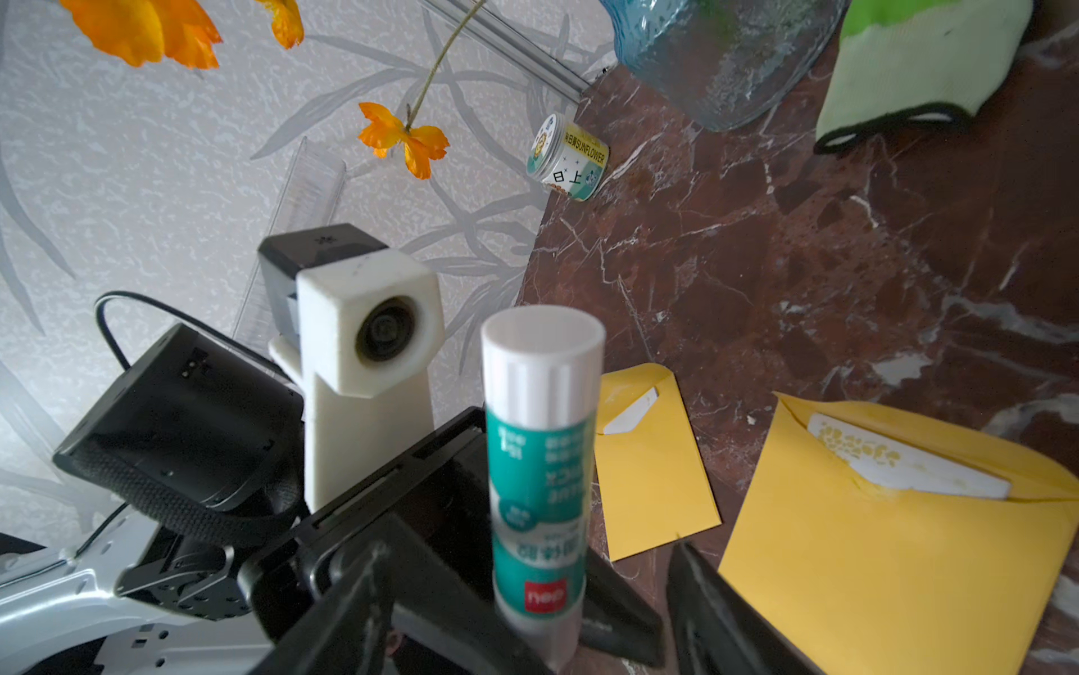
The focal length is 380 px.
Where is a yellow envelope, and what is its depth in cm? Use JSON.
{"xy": [905, 582], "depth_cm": 16.5}
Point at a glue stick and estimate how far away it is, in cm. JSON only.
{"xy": [545, 598], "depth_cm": 8.8}
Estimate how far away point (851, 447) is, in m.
0.193
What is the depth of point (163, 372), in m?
0.143
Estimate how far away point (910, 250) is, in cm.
19.7
